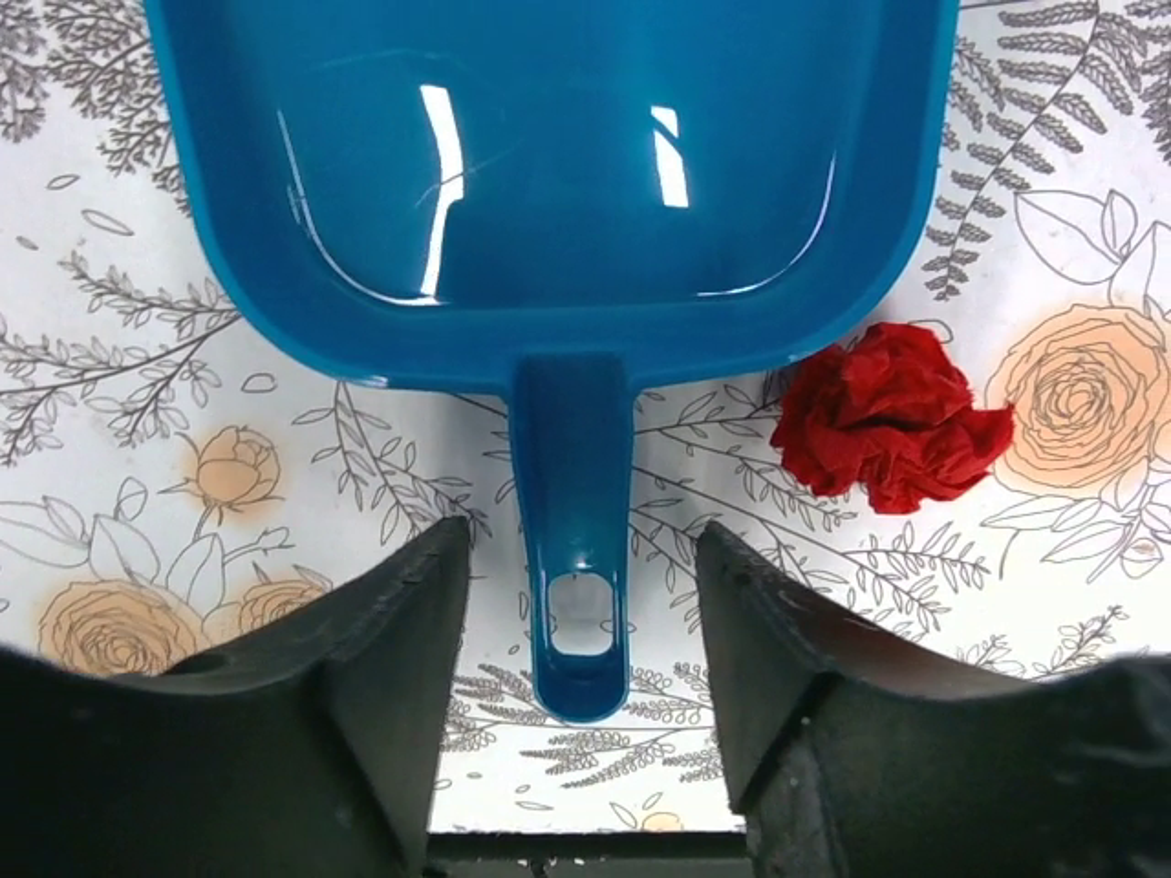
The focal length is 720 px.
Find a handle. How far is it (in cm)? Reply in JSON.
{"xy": [571, 419], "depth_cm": 12.6}
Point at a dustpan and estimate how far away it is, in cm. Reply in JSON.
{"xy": [555, 205], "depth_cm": 12.7}
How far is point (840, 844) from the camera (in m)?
0.070
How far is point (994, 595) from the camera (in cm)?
15.8
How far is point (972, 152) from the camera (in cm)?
12.8
